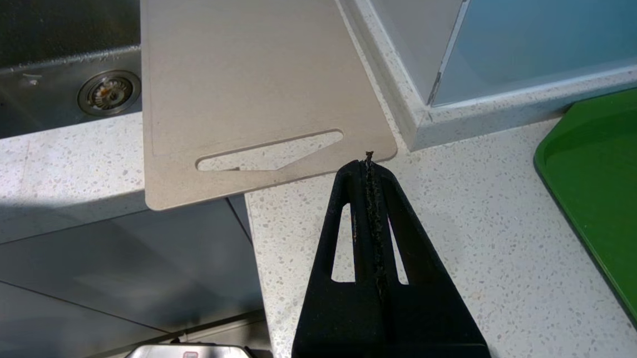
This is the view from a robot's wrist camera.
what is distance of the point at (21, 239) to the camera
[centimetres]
38.2 centimetres
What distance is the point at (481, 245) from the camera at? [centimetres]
30.3 centimetres
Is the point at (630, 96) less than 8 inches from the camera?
no
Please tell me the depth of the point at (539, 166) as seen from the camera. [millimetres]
333 millimetres
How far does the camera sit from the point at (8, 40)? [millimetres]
703 millimetres
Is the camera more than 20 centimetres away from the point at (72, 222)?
yes
